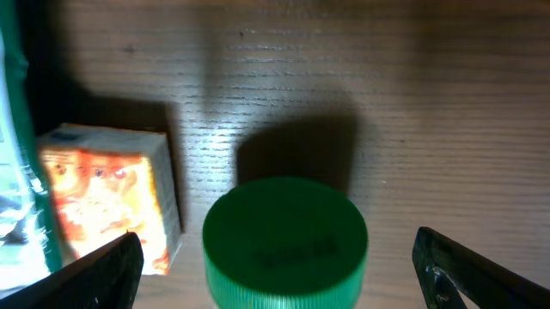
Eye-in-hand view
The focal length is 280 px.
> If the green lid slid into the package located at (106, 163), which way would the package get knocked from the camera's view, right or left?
Left
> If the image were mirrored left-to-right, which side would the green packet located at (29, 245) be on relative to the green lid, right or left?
Right
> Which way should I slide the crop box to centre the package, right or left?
Left
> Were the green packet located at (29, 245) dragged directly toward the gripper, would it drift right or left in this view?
Right
